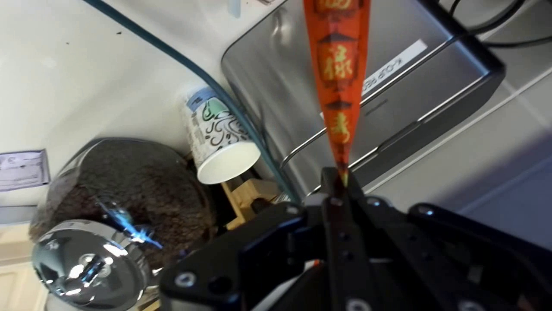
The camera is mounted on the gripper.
in the picture how much farther away the steel box at pixel column 271, row 77 is than the red strip at pixel column 338, row 60
Round it.
=> About 9 inches
What's the distance from my viewpoint to the surface at column 180, row 91? Round it.
=> About 16 inches
Depth reading at the surface at column 111, row 76? Round it.
=> About 14 inches
Who's farther from the camera here, the surface at column 85, row 172 or the surface at column 475, row 181?
=> The surface at column 475, row 181
From the camera's point of view, which is nearer: the surface at column 530, row 176 or the surface at column 330, row 280?
=> The surface at column 330, row 280
Please tell me the depth of the surface at column 324, row 131 as seen from the camera. Round it.
=> About 13 inches
